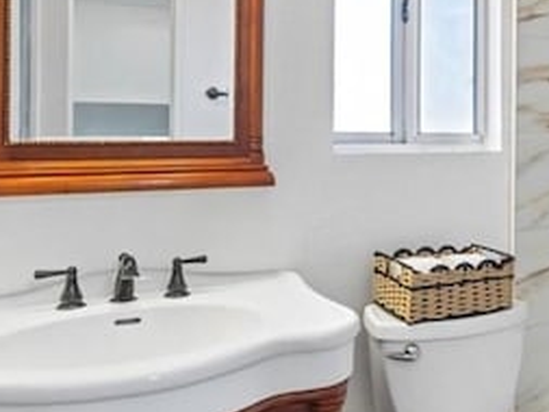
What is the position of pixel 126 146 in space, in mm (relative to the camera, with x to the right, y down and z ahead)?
(-316, -141, 1588)

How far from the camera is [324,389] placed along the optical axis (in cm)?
128

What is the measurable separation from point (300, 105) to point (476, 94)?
0.59 meters

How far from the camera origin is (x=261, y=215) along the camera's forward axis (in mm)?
1704

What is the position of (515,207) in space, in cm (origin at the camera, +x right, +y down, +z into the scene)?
(71, 1, 189)

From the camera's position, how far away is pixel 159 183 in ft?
5.20

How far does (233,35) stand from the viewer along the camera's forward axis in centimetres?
162

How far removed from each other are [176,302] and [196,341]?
0.09 meters

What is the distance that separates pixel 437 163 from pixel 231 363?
922 millimetres

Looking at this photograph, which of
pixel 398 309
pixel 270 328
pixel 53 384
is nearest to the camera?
pixel 53 384

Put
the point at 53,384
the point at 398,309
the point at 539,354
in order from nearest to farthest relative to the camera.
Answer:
the point at 53,384 < the point at 398,309 < the point at 539,354

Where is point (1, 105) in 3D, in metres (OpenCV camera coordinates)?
(-0.54, -0.22, 1.50)

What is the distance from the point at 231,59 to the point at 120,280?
0.55 meters

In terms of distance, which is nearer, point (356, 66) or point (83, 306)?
point (83, 306)

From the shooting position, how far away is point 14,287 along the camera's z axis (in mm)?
1569

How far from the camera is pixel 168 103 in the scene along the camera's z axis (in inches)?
63.4

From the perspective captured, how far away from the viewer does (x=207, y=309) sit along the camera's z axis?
152 cm

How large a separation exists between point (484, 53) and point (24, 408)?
1.46m

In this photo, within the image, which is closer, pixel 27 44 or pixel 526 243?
pixel 27 44

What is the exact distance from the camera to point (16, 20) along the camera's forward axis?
4.91 feet

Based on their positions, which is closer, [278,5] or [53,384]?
[53,384]

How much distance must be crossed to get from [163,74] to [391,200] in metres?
0.67

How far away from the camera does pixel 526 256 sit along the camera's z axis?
1.92 meters
